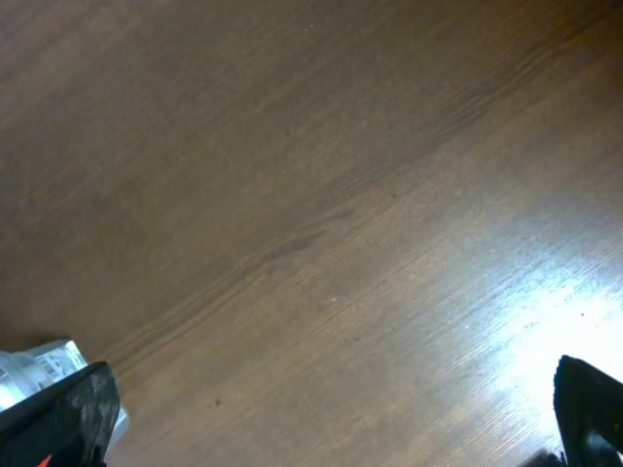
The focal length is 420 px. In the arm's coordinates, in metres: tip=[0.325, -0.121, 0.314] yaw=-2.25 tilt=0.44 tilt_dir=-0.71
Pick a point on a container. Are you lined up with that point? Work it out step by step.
Container: at (20, 376)
Where the gripper would land: (317, 271)
Error right in the picture: about -0.231 m
Error up in the picture: about -0.076 m
Picture right, in the arm's axes = (cos(yaw), sin(yaw)) = (cos(-2.25), sin(-2.25)) = (-0.628, -0.778)
Picture up, in the arm's axes = (-sin(yaw), cos(yaw)) = (0.778, -0.628)
Move = error right * picture right + error up * picture up = -0.231 * (-0.628, -0.778) + (-0.076) * (0.778, -0.628) = (0.086, 0.227) m
New position = tip + move = (0.325, -0.121) + (0.086, 0.227) = (0.411, 0.106) m
Distance to move = sqrt(0.086^2 + 0.227^2) = 0.243 m
Lined up (within 0.02 m)? 0.243 >= 0.02, so no
